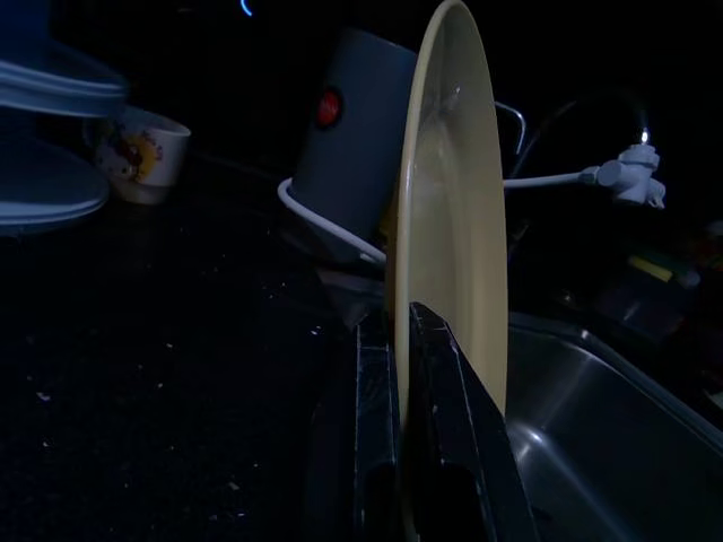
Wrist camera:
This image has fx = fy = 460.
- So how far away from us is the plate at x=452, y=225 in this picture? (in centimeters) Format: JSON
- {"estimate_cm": 22.1}
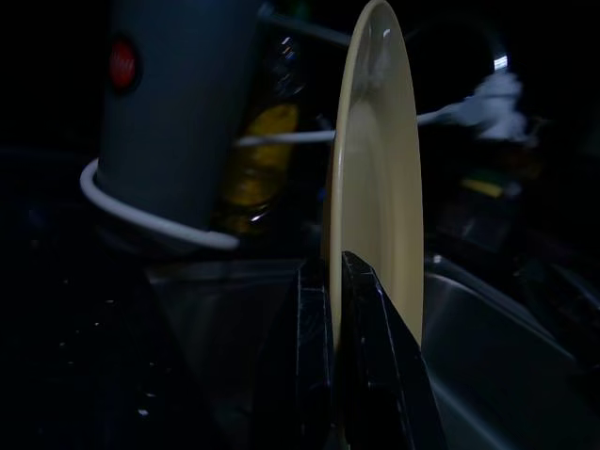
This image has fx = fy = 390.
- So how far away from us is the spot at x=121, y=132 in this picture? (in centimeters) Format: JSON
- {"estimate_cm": 31.2}
